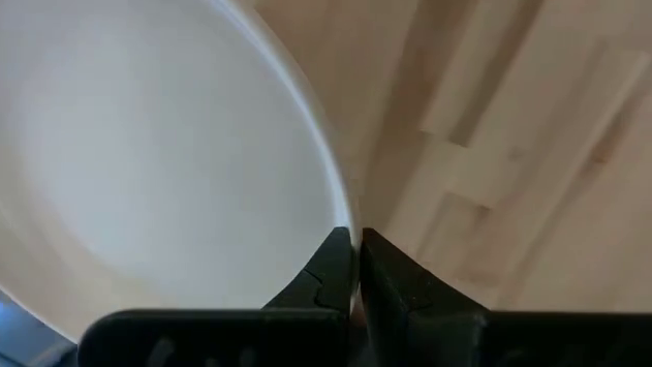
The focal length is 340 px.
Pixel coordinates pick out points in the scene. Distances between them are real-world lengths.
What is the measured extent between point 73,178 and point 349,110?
21.1 centimetres

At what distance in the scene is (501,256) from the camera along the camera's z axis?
0.30 metres

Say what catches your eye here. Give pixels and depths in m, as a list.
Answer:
- white plate [151,152]: 0.138 m

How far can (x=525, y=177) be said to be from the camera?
284mm

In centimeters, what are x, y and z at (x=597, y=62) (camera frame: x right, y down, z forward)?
(20.9, -9.3, 25.3)

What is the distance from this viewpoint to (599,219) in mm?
280

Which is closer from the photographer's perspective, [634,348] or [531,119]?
[634,348]

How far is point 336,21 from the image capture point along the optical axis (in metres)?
0.28

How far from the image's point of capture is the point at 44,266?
0.17 metres

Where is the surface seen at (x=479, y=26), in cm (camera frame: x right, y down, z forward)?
(12.2, -12.4, 26.3)

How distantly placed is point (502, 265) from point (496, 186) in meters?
0.08

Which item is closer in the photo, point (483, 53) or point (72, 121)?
point (72, 121)

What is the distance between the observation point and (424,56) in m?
0.28

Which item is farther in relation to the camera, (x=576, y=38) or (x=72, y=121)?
(x=576, y=38)

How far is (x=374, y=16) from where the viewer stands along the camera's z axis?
0.28 metres

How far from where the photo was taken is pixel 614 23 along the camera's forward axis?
0.807 feet

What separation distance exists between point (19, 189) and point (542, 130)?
34.5cm

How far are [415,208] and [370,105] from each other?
102 mm
